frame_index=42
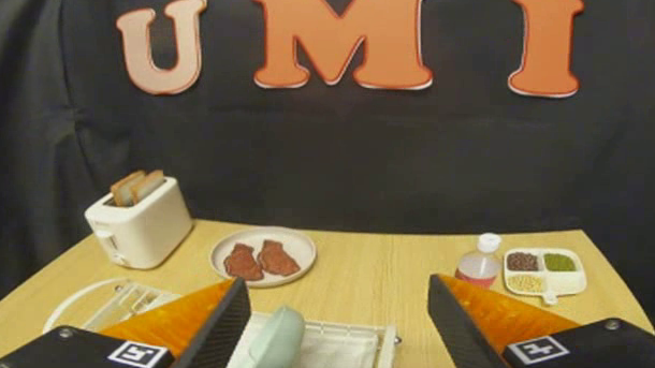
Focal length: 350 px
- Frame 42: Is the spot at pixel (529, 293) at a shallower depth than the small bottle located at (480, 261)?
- No
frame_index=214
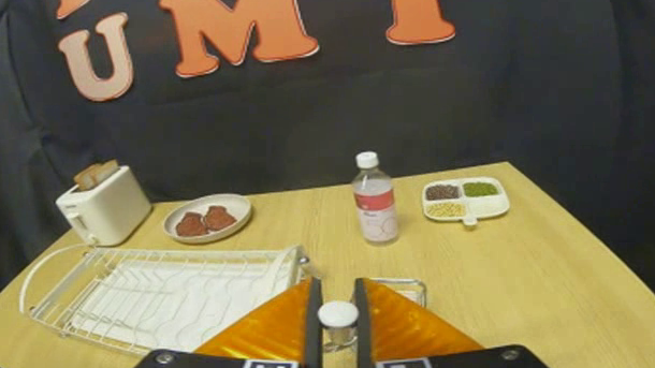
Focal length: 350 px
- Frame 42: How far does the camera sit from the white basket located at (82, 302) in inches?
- Approximately 19.7 in
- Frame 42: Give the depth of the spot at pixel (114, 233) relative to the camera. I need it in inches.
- Approximately 21.1 in
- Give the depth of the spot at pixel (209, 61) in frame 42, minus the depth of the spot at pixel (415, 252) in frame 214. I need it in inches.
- 7.6 in
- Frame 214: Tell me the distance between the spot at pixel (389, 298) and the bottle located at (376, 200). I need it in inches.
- Approximately 15.3 in
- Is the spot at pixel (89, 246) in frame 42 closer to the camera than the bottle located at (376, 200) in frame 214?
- No
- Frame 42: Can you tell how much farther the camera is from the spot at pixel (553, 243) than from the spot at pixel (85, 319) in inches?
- Approximately 7.2 in
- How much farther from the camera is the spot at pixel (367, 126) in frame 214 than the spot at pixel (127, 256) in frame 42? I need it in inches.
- 9.8 in
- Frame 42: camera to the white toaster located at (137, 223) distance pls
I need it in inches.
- Approximately 21.6 in
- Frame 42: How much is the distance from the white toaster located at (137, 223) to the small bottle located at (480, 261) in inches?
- Approximately 21.3 in
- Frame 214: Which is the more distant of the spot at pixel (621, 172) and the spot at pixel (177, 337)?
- The spot at pixel (621, 172)
